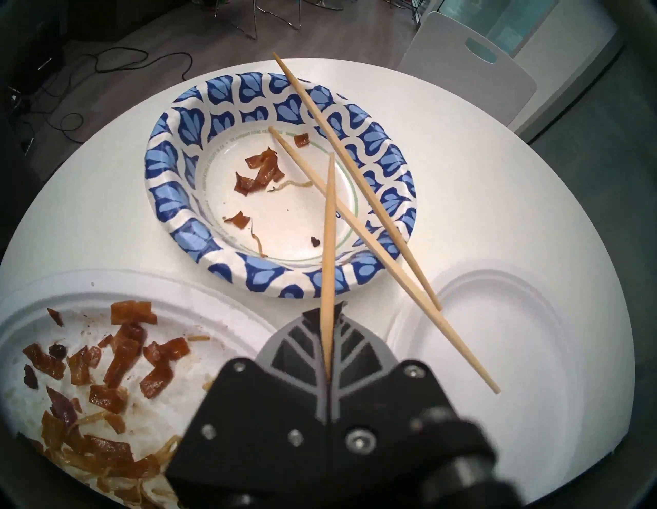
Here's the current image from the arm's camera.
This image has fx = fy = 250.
What is the depth value of the clean white plate near 516,337 (millimetres)? Just the number.
=> 209
Where along the depth axis is the large white plate near 142,284, counting from the camera (millimetres)? Just the number.
=> 119
Depth comparison between the blue-and-white petal-rimmed plate near 185,141 and the spot at 425,45: which is farther?
=> spot at 425,45
